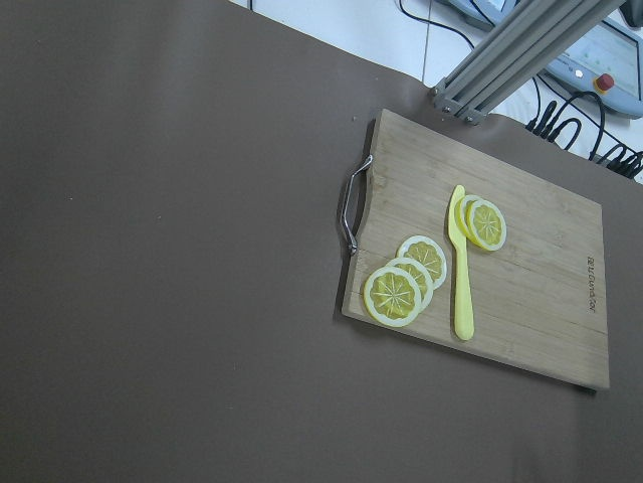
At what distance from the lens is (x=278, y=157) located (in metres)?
0.48

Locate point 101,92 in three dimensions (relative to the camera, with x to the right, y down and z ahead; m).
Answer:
(-0.203, -0.140, 0.430)

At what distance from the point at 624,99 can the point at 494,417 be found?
711mm

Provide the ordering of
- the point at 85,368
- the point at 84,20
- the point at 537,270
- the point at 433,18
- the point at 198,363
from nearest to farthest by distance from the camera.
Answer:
the point at 85,368 → the point at 198,363 → the point at 84,20 → the point at 537,270 → the point at 433,18

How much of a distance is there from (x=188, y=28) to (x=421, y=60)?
0.41m

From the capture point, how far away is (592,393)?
0.54 m

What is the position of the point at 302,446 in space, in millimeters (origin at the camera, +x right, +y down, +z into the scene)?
(-16, 173, 400)

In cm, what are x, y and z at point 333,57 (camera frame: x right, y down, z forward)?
(1.3, -21.7, 54.5)

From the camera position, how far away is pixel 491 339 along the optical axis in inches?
19.17

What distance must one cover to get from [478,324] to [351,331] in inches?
5.50

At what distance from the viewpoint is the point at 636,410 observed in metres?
0.55

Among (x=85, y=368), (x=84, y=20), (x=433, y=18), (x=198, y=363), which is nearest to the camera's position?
(x=85, y=368)

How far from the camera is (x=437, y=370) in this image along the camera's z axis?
0.47 m

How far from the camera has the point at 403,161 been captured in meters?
0.52

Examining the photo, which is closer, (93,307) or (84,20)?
(93,307)

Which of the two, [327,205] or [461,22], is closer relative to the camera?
[327,205]

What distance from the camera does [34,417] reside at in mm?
337

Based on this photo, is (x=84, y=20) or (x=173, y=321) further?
(x=84, y=20)

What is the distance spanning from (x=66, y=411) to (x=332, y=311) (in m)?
0.23

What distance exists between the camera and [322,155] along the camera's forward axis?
0.50m

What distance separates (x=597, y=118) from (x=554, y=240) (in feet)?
1.49

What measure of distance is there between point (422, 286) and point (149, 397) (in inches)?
10.51

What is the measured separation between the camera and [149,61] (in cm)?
45.7
